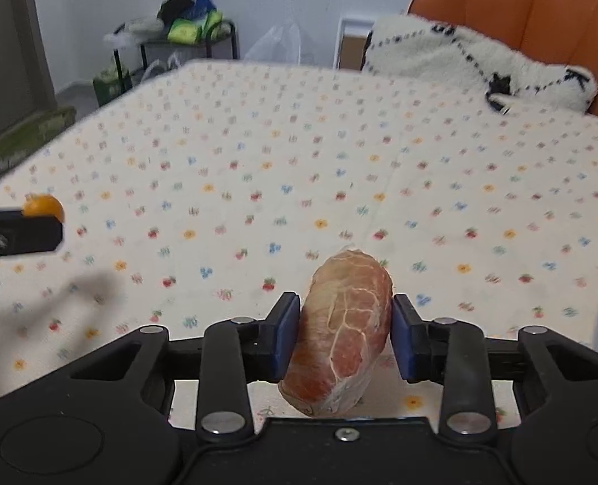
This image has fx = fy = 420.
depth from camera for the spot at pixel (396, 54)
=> That's 74.1 centimeters.
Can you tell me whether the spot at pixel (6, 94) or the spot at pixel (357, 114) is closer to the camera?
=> the spot at pixel (357, 114)
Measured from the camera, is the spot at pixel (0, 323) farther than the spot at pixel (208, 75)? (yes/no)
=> no
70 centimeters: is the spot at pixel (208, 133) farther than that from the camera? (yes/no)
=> no
